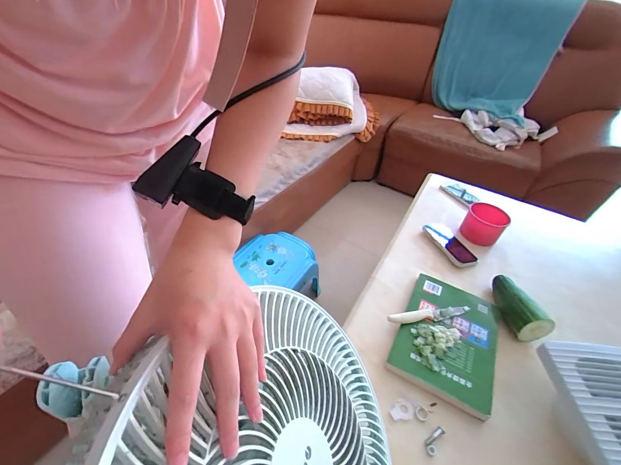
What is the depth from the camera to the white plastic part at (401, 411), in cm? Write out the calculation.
Opposite edges: (388, 411), (414, 411)
Real size across the view ≈ 3.9 cm
Apparent size = 414 − 388 = 26 px
Focal length ≈ 300 px
Depth = focal length × real size ÷ apparent size = 300 × 3.9 ÷ 26 = 45.0 cm
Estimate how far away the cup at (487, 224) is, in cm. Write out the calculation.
Opposite edges: (493, 205), (474, 244)
Real size across the view ≈ 11.0 cm
Apparent size = √((493 − 474)² + (244 − 205)²) = 43 px
Depth = focal length × real size ÷ apparent size = 300 × 11.0 ÷ 43 = 76.7 cm
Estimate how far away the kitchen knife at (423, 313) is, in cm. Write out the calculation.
Opposite edges: (387, 317), (469, 310)
Real size across the view ≈ 15.5 cm
Apparent size = √((469 − 387)² + (317 − 310)²) = 82 px
Depth = focal length × real size ÷ apparent size = 300 × 15.5 ÷ 82 = 56.7 cm
